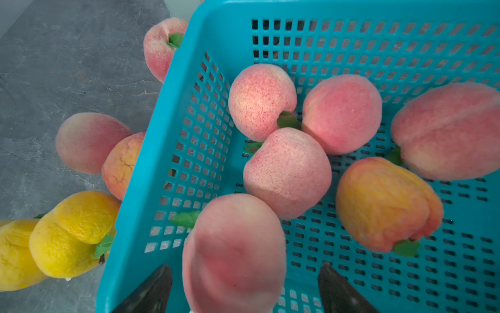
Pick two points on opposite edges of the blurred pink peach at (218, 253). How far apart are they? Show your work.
True size ≈ 6.7 cm
Edge pixels: (182, 253), (285, 253)
Size in the image = 285 - 182 = 103 px
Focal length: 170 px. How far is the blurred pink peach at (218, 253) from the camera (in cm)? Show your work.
Distance = focal length · true size / size in the image = 170 · 6.7 / 103 = 11.1 cm
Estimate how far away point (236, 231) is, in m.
0.11
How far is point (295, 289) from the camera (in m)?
0.17
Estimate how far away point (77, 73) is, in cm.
31.5
